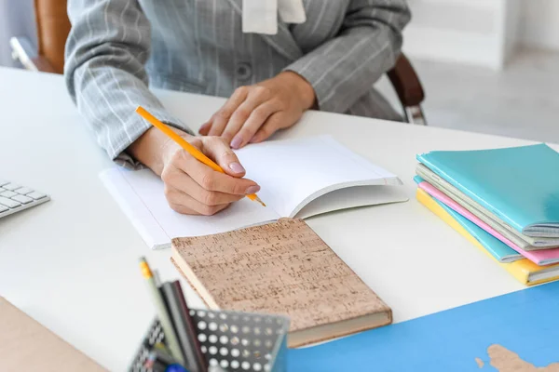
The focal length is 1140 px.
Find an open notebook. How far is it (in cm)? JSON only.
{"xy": [279, 183], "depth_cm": 118.6}
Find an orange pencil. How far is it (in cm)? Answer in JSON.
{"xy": [186, 145], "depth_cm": 116.4}
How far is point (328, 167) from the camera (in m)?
1.21
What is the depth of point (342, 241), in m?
1.10
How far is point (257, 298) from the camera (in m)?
0.98
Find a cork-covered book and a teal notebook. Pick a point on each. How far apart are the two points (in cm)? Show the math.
Cork-covered book: at (281, 280), depth ≈ 100.4 cm
Teal notebook: at (481, 234), depth ≈ 108.8 cm
Offset across the image ≈ 19.5 cm
Depth offset = 108.8 - 100.4 = 8.4 cm
Straight-line distance = √(offset across the image² + depth offset²) = √(19.5² + 8.4²) = 21.2 cm
